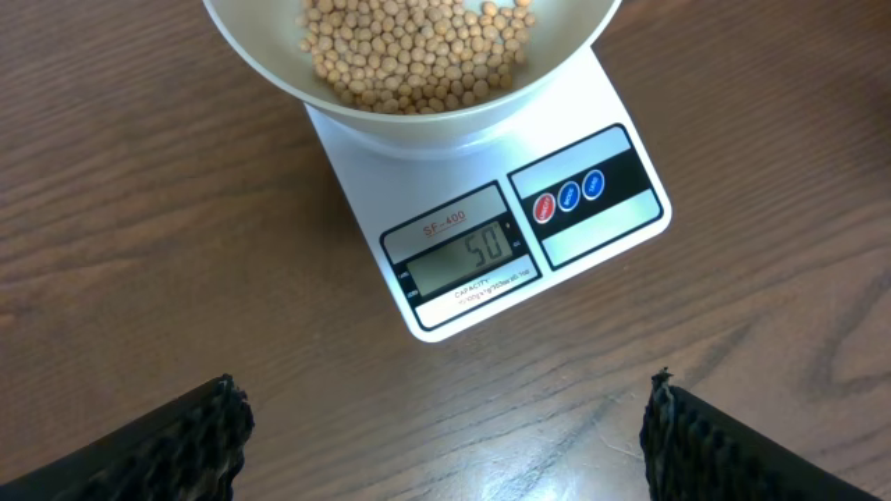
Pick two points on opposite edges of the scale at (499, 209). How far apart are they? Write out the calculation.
Physical size ≈ 15.1 cm
Opposite edges: (362, 229), (624, 108)
Size in pixels = √((624 - 362)² + (229 - 108)²) = 289 px
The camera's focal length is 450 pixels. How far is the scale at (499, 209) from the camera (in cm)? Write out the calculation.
Distance from the camera = focal length · physical size / size in pixels = 450 · 15.1 / 289 = 23.5 cm
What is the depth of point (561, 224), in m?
0.234
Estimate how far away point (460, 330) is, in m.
0.230
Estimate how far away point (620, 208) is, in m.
0.235
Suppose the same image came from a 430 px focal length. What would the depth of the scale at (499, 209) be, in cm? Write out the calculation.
Distance from the camera = focal length · physical size / size in pixels = 430 · 15.1 / 289 = 22.5 cm
